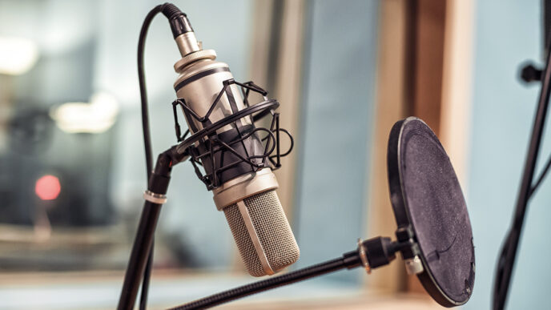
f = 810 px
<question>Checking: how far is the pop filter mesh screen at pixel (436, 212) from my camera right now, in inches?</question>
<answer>Estimated at 25.1 inches.</answer>
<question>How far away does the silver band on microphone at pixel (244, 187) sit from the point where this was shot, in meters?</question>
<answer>I'd estimate 0.664 meters.</answer>
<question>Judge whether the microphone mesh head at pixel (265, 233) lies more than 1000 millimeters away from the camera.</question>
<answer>no</answer>
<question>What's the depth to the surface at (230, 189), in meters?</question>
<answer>The camera is 0.668 meters from the surface at (230, 189).</answer>
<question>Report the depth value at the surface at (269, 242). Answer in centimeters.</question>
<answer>Maybe 67.7 centimeters.</answer>
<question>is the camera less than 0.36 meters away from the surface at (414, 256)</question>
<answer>no</answer>
